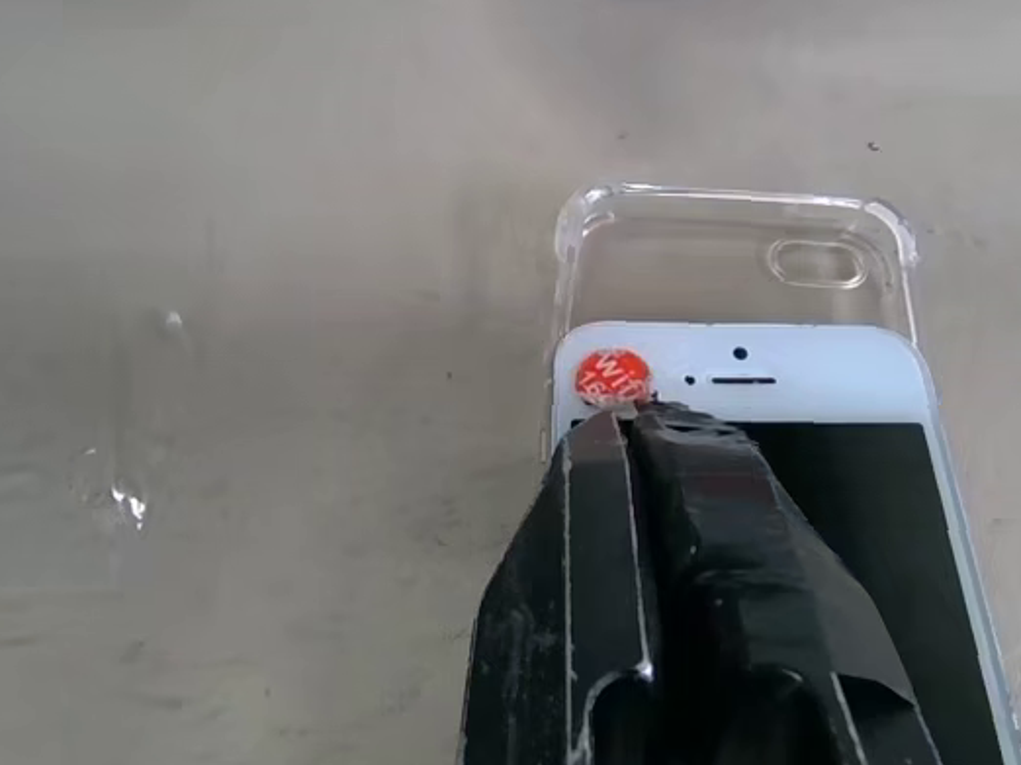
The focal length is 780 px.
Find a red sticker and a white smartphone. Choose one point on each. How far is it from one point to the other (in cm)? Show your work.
Red sticker: pixel (613, 374), depth: about 10.9 cm
White smartphone: pixel (834, 402), depth: about 10.8 cm
Difference across the image: about 3.1 cm
Depth difference = 10.9 - 10.8 = 0.1 cm
Total distance = sqrt(difference across the image^2 + depth difference^2) = sqrt(3.1^2 + 0.1^2) = 3.1 cm
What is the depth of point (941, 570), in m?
0.099
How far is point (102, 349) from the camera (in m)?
0.124
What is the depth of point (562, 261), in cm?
13.2
